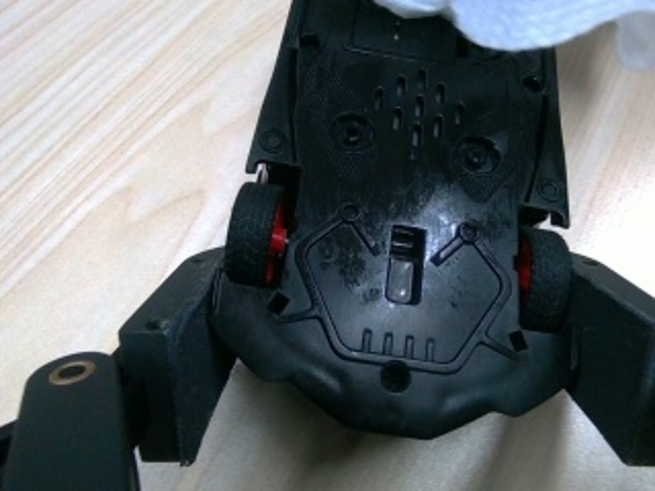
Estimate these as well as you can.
Suppose the wipe stays put and the wheel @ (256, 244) gets nudged toward it. Seen from the camera, does the wheel slide right or left?

right

Suppose two copies of the wipe slid sideways at the same speed in opposite directions. Which way, right or left, is the one that exits the photo last going?

left

After applying np.flipud to the image, which would appear lower, the wheel or the wipe?

the wipe

